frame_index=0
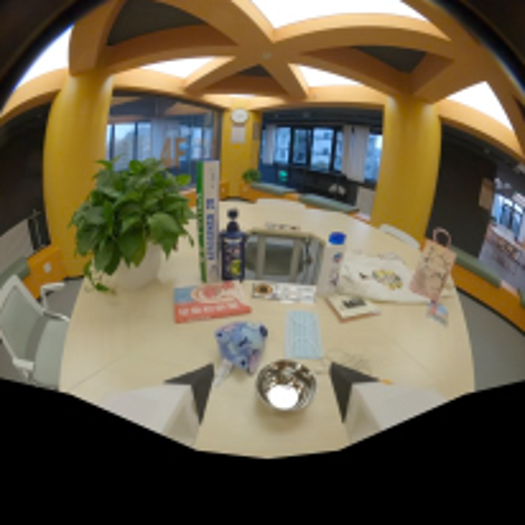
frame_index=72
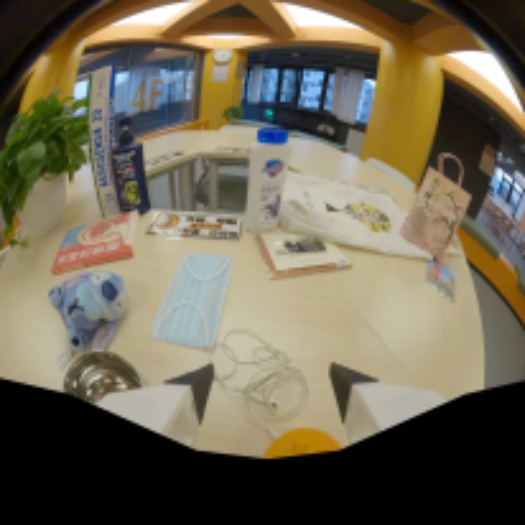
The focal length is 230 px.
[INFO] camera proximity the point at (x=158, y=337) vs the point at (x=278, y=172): the point at (x=158, y=337)
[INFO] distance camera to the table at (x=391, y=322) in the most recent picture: 30.9 cm
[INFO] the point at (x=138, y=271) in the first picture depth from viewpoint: 61.6 cm
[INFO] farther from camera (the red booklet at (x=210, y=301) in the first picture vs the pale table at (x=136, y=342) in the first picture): the red booklet
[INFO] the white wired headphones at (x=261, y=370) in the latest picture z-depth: 24.4 cm
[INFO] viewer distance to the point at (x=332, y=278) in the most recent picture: 37.3 cm
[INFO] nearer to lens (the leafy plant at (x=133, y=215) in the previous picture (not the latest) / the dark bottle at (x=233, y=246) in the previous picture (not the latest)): the leafy plant
